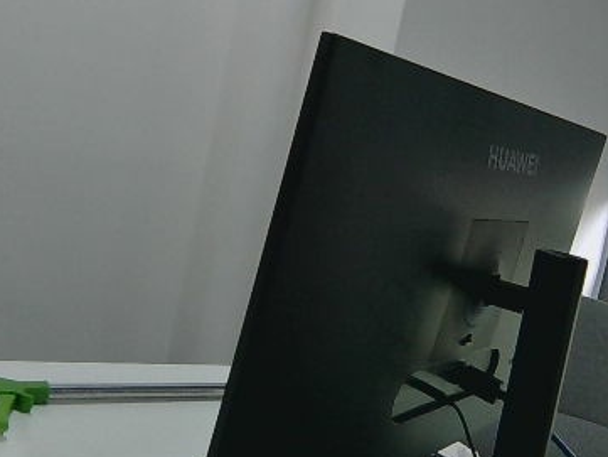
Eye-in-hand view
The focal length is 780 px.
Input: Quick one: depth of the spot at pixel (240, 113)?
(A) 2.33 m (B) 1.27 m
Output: A
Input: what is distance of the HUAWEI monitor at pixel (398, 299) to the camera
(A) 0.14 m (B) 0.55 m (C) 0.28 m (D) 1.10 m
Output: B
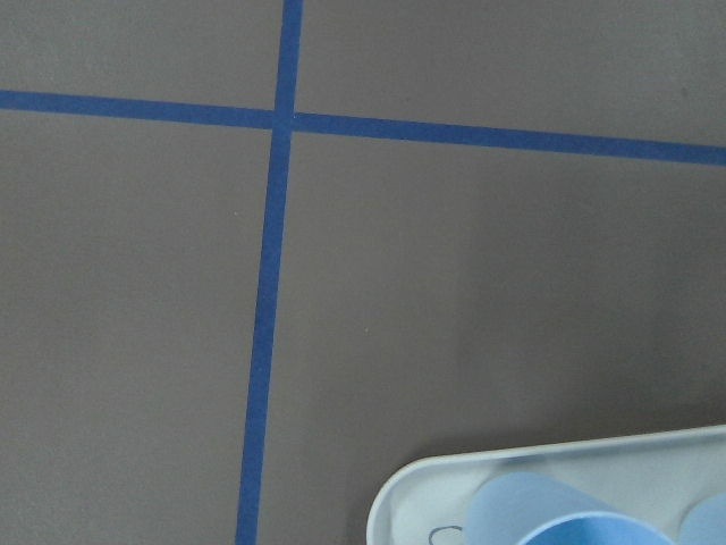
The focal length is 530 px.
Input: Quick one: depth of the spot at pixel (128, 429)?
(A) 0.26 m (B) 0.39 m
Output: A
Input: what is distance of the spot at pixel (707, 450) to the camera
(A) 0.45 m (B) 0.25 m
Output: B
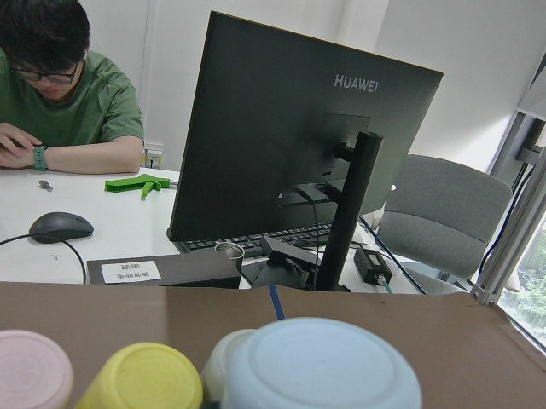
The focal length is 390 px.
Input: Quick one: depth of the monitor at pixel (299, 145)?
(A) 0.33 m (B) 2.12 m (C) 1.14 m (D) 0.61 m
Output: D
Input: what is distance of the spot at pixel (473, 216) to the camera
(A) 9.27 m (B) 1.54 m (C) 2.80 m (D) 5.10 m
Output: B
